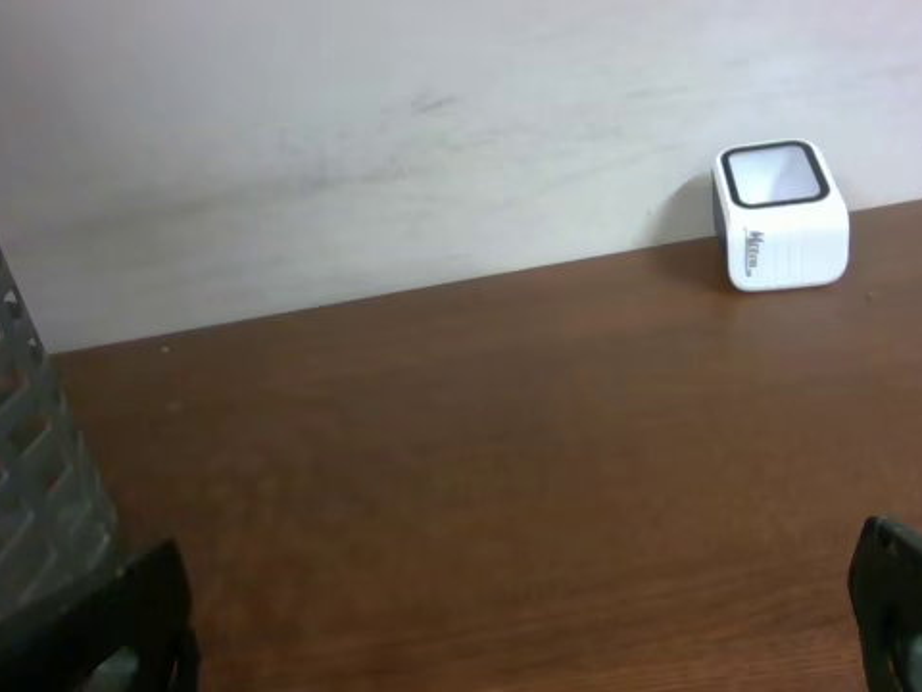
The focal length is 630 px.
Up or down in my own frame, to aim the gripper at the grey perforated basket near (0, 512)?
Down.
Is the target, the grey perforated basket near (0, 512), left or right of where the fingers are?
Left.
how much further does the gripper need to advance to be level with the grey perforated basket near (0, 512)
119 millimeters.
